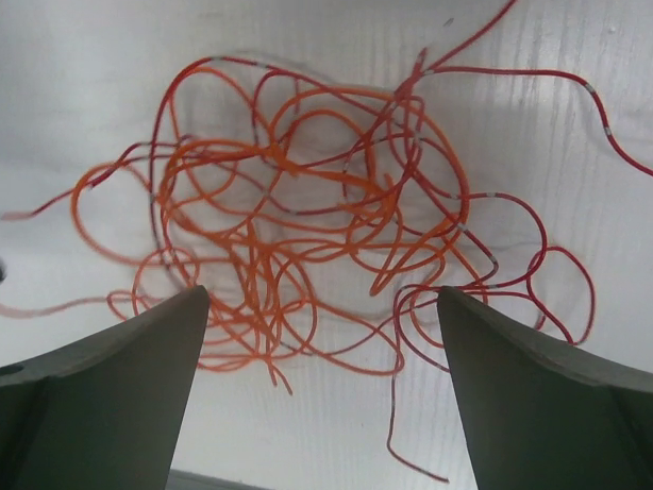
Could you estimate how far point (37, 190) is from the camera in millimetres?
206

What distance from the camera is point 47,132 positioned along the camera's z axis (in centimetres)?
19.1

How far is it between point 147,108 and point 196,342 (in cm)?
10.2

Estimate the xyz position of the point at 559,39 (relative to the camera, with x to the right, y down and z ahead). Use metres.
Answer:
(0.073, -0.064, 0.130)

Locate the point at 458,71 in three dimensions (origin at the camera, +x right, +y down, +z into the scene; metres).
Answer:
(0.045, -0.058, 0.141)

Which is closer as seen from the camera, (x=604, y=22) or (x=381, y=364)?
(x=604, y=22)

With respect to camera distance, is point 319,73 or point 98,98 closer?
point 319,73

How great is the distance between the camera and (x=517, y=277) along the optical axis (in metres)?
0.164

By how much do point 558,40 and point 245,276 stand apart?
0.497 ft

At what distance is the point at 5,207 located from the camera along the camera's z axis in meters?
0.216

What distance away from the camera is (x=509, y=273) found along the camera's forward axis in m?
0.164

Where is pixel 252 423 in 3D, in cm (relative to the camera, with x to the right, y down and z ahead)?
(-4.3, 10.4, 23.8)

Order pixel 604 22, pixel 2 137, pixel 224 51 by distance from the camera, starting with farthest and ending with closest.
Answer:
pixel 2 137 > pixel 224 51 > pixel 604 22

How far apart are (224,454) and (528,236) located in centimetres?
21.9

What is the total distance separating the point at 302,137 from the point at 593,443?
0.133 metres

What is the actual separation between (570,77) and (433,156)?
4.9 centimetres

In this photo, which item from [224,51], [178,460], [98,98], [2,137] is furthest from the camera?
[178,460]

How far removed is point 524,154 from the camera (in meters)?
0.146

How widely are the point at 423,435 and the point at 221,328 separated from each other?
11.8 cm

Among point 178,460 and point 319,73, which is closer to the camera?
point 319,73

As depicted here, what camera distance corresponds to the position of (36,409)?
62mm

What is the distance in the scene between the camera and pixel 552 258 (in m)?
0.158

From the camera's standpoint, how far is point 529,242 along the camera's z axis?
158 mm
